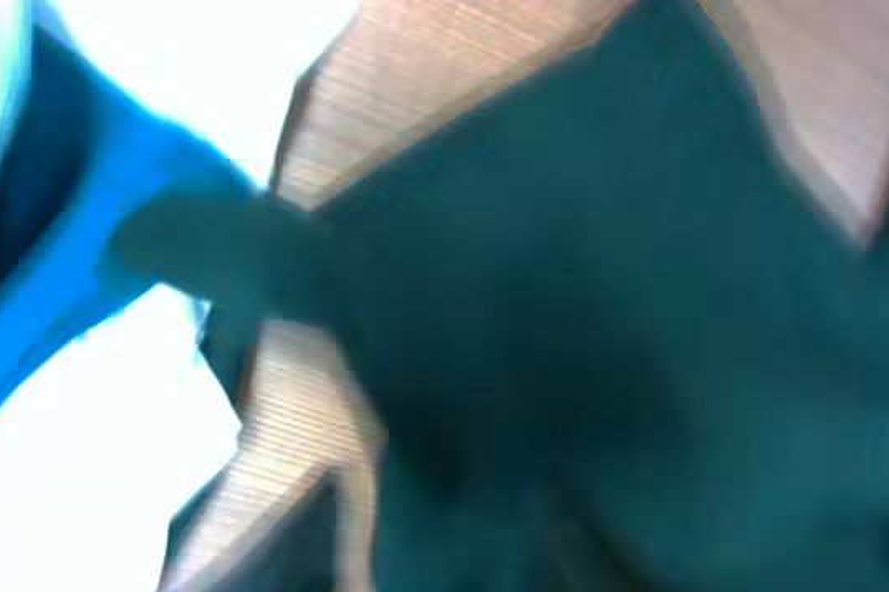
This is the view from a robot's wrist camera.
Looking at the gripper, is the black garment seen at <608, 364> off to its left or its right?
right

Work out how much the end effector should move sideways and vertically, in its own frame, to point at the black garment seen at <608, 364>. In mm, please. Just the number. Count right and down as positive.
(74, 60)

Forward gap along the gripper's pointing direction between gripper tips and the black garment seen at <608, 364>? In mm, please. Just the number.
133

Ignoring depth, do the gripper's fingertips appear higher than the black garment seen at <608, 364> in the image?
no

